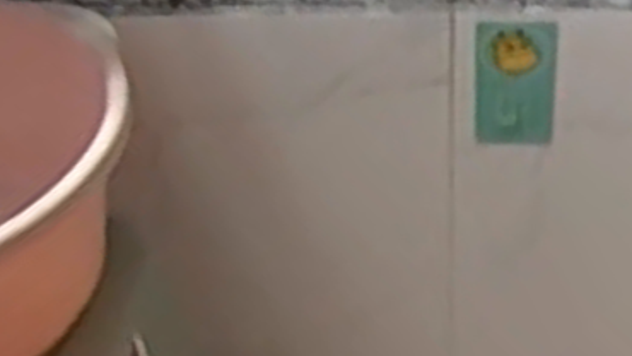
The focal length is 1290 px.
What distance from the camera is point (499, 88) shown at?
985 millimetres

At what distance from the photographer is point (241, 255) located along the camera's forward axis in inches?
46.23

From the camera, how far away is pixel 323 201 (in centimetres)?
113.4

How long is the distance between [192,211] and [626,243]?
1.192 ft

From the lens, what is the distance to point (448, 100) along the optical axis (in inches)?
39.43

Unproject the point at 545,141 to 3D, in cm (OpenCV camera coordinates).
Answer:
(17.9, -2.9, 102.5)

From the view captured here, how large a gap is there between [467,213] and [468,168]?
49mm

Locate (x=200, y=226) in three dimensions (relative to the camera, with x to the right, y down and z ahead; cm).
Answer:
(-10.2, 4.3, 113.2)

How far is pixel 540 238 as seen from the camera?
1090 millimetres

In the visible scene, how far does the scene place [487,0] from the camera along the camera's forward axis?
0.95 m

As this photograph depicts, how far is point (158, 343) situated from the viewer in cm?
123.8

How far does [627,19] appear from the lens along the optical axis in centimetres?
92.9

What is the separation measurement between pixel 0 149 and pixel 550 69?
42.4cm

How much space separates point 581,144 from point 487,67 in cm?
10.9

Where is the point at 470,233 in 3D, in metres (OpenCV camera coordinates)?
(0.130, 0.047, 1.102)

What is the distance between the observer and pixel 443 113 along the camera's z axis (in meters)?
1.01
